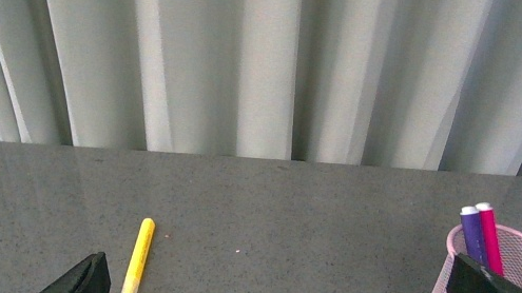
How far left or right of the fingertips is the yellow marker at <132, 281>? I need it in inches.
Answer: 4.4 in left
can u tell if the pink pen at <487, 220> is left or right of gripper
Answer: right
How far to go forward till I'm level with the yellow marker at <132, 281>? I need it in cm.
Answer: 24.0 cm
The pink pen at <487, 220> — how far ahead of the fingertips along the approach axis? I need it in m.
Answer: 0.166 m
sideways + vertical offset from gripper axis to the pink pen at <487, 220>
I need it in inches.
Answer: 6.7 in right, 4.1 in down
